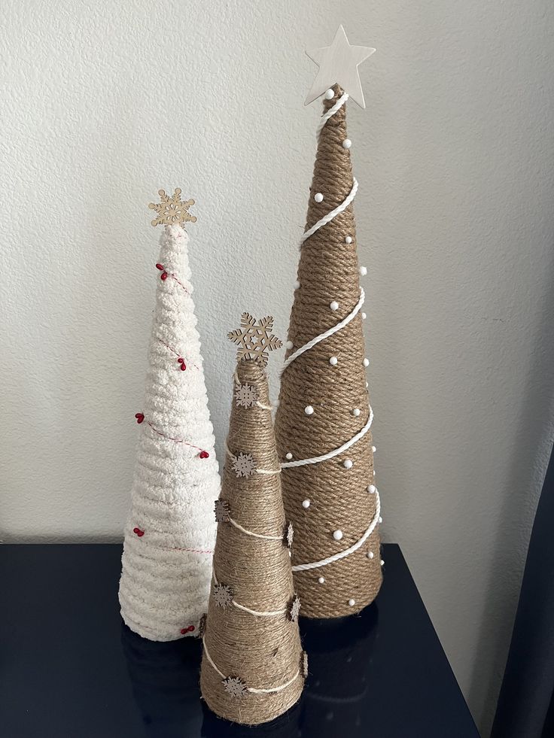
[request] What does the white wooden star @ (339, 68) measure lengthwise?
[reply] 66 mm
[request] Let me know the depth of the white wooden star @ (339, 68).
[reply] 693 mm
